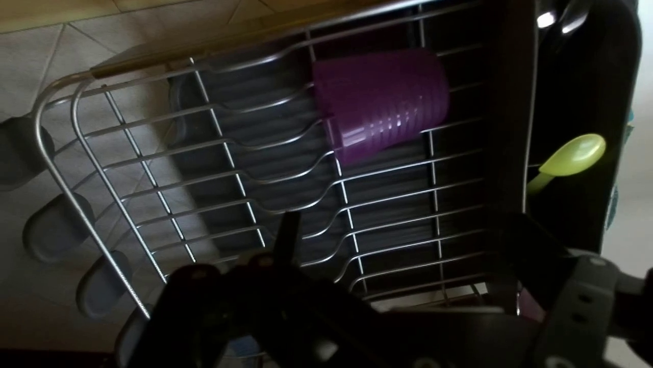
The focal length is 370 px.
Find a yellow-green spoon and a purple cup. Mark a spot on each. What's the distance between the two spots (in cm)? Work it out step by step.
Yellow-green spoon: at (576, 155), depth ≈ 22.3 cm
Purple cup: at (382, 101), depth ≈ 24.4 cm
Difference across the image ≈ 11.9 cm
Depth difference = 24.4 - 22.3 = 2.1 cm
Straight-line distance = √(difference across the image² + depth difference²) = √(11.9² + 2.1²) = 12.1 cm
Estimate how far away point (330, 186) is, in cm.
34.3
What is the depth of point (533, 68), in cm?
19.8
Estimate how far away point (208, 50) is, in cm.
21.7
